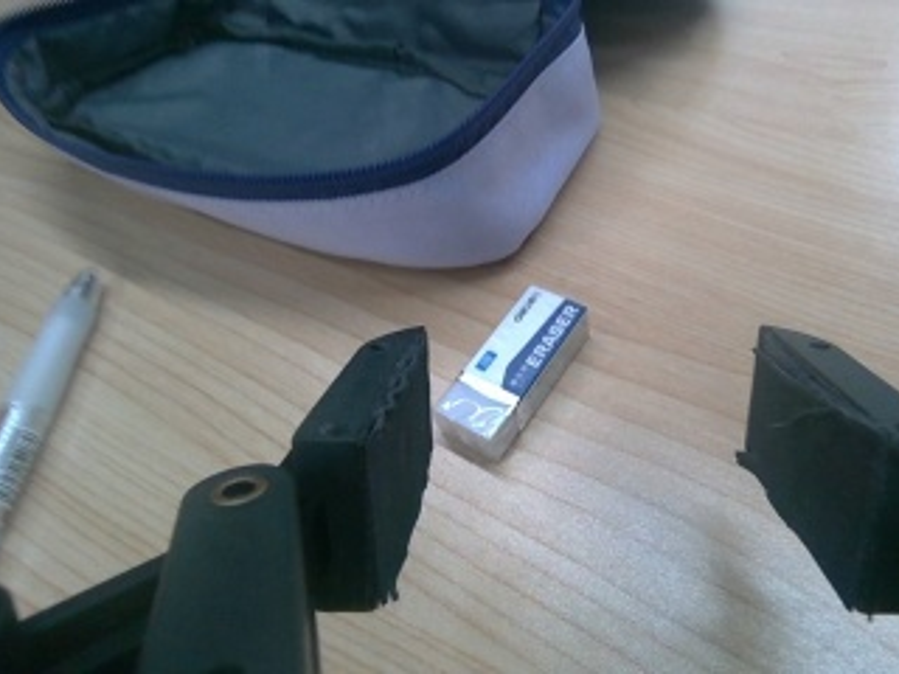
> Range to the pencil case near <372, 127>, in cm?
22.1 centimeters
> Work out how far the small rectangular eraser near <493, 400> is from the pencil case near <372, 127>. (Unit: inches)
5.2 inches
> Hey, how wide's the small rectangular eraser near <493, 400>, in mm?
18 millimeters
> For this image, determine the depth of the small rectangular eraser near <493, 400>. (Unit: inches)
5.5 inches
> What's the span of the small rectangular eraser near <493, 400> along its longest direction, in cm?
4.6 centimeters
